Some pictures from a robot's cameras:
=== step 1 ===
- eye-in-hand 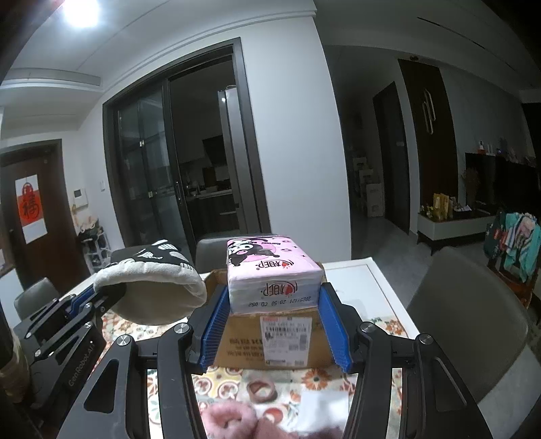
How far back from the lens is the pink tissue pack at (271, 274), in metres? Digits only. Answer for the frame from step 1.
0.11
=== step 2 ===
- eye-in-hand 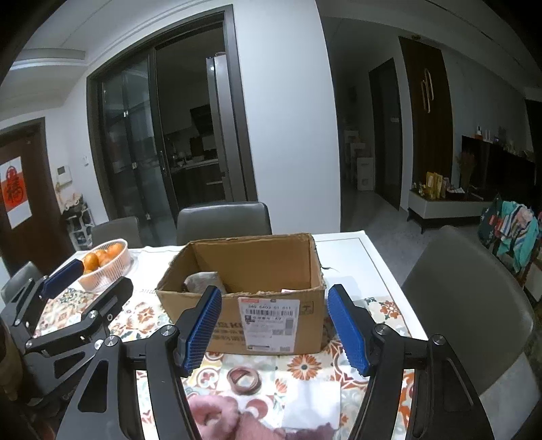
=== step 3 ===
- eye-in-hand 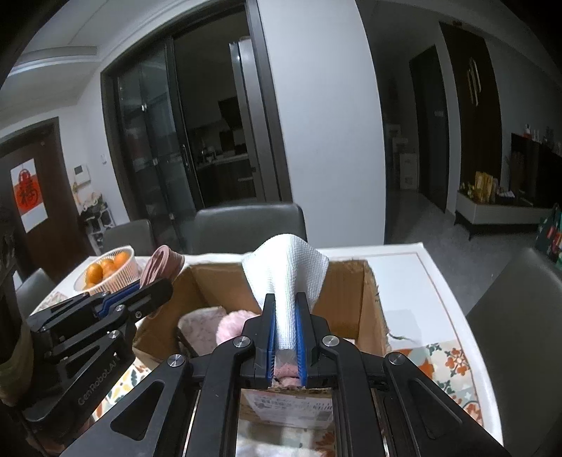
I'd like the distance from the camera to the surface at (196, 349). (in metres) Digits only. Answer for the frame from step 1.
0.07
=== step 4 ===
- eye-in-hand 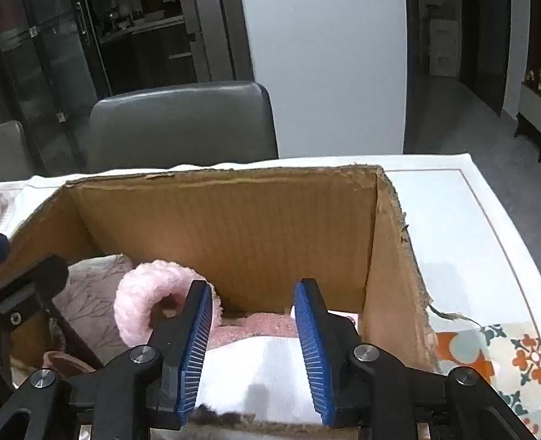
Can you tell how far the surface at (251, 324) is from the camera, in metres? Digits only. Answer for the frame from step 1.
0.28
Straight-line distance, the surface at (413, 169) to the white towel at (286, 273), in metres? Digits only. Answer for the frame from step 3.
3.43
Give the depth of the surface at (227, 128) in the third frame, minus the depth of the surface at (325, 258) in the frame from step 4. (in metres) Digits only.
2.96
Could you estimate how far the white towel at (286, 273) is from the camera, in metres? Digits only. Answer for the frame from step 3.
0.13
